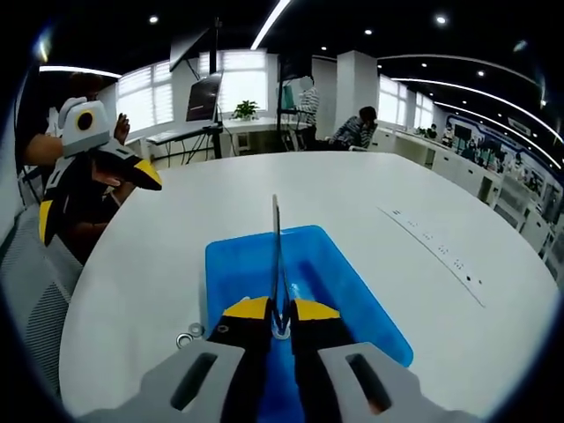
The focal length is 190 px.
Input: Guess how far the point at (177,148) is from the lens. Use metres.
Output: 3.63m.
Input: whats closer to the camera the point at (400,105) or the point at (373,74)
Output: The point at (373,74).
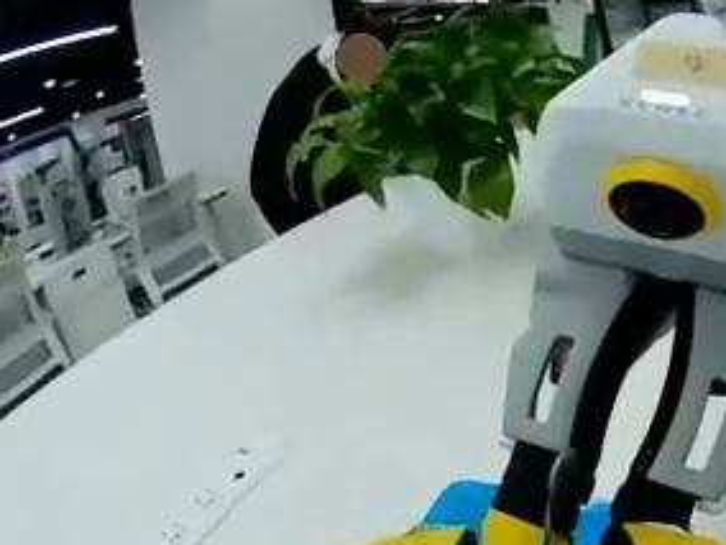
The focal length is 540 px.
Input: Guess how far the point at (167,147) is from the lens. Use metres.
Output: 3.49m.
Input: whats closer to the camera the point at (185,11) or the point at (446,277)
Output: The point at (446,277).
